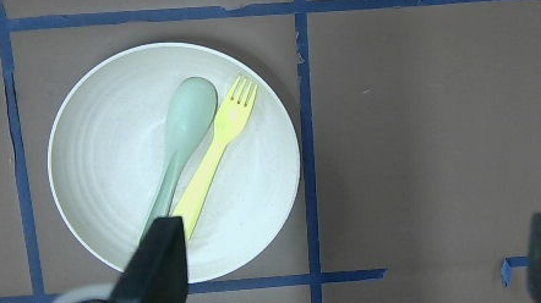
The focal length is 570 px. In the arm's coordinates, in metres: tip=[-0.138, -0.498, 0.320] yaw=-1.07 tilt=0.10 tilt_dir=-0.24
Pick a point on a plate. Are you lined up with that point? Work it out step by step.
Plate: at (109, 137)
Where the gripper would land: (310, 88)
Error right in the picture: about -0.166 m
Error up in the picture: about -0.037 m
Picture right, in the arm's axes = (cos(yaw), sin(yaw)) = (cos(-1.07), sin(-1.07)) = (0.480, -0.877)
Picture up, in the arm's axes = (-sin(yaw), cos(yaw)) = (0.877, 0.480)
Move = error right * picture right + error up * picture up = -0.166 * (0.480, -0.877) + (-0.037) * (0.877, 0.480) = (-0.112, 0.128) m
Goal = tip + move = (-0.138, -0.498) + (-0.112, 0.128) = (-0.250, -0.370) m
Distance to move = sqrt((-0.112)^2 + 0.128^2) = 0.170 m
Lined up (within 0.02 m)? 0.170 >= 0.02, so no
